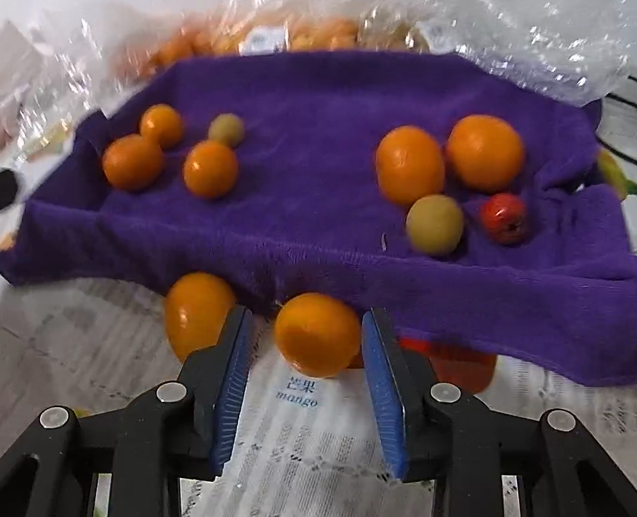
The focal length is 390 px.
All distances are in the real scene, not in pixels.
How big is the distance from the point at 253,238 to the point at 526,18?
0.273m

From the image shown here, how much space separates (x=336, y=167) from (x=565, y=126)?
14.6 cm

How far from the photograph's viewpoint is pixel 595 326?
119 millimetres

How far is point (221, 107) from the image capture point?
1.000 feet

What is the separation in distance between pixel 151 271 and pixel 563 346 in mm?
187

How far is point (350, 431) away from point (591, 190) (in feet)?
0.519

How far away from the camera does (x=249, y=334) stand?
0.371 feet

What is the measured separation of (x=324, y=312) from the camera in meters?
0.143

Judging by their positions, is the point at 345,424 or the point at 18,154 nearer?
the point at 345,424

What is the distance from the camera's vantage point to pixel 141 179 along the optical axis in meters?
0.234

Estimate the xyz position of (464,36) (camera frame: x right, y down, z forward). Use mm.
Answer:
(117, -170, 257)

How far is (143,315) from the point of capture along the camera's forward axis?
185 millimetres

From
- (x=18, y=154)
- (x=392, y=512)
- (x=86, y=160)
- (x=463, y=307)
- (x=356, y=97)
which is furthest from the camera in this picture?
(x=18, y=154)

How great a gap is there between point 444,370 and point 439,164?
9.5 centimetres

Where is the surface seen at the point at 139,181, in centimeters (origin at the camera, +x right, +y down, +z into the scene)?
(-11.7, -4.8, 23.4)

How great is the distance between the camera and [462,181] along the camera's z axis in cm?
19.7

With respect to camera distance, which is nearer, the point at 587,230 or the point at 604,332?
the point at 604,332

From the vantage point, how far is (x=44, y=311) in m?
0.190

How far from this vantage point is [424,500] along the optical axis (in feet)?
0.380

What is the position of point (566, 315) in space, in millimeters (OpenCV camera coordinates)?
(91, 23, 123)

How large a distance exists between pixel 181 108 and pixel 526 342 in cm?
30.8

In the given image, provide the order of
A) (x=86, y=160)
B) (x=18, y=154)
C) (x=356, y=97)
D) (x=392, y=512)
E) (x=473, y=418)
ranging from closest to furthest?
(x=473, y=418) → (x=392, y=512) → (x=86, y=160) → (x=356, y=97) → (x=18, y=154)

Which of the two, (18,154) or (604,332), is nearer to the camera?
(604,332)
